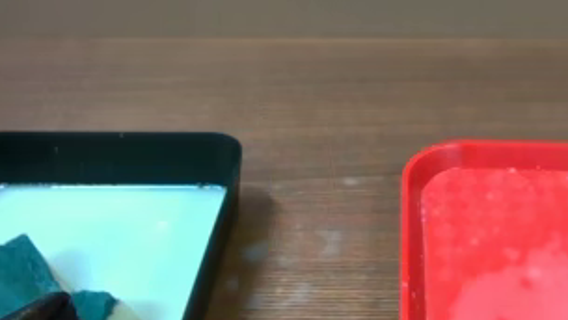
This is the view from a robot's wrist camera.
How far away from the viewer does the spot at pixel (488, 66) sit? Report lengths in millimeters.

about 535 millimeters

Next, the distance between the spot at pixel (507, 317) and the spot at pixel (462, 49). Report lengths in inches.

about 13.2 inches

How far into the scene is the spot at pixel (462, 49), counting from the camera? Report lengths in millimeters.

about 570 millimeters

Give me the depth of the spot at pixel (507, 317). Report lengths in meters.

about 0.299 meters

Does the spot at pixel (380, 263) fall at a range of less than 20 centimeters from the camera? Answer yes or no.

no

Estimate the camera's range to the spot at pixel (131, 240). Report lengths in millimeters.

about 375 millimeters

